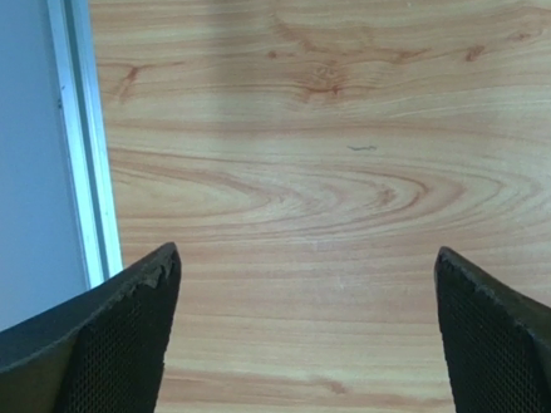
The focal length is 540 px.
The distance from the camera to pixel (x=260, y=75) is 0.253 metres.
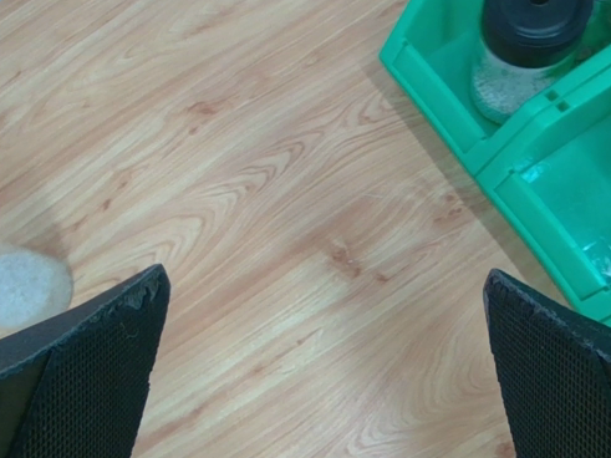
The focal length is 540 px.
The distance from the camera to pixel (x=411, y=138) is 0.414 metres.
